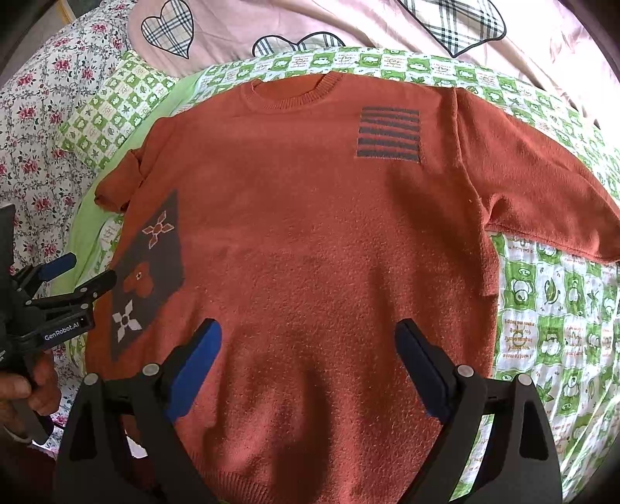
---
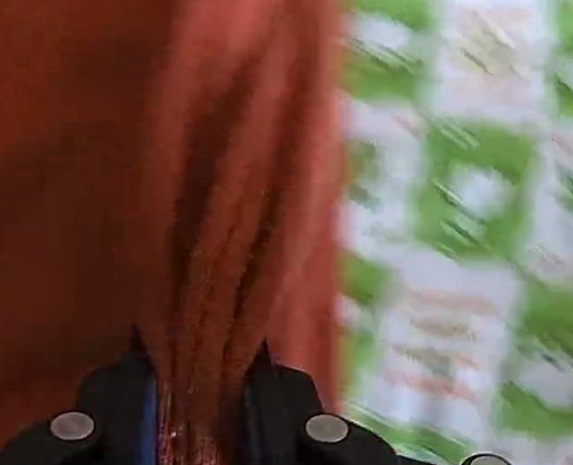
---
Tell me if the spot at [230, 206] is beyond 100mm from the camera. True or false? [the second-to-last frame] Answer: True.
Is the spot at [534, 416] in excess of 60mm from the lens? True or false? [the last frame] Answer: True.
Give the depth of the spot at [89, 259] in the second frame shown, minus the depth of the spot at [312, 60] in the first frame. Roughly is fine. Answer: -134mm.
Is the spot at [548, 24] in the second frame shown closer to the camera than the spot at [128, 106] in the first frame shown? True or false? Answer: True.
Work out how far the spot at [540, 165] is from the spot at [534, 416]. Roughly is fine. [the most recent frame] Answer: 76mm.
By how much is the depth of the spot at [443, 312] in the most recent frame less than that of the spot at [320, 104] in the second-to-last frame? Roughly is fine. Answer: 85mm.
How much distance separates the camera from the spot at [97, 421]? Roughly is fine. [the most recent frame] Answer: 80mm.
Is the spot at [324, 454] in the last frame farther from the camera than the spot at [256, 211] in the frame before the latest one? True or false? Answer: False.
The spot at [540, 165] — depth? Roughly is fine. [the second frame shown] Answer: 156mm.
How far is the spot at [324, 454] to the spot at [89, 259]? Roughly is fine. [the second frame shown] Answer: 103mm.
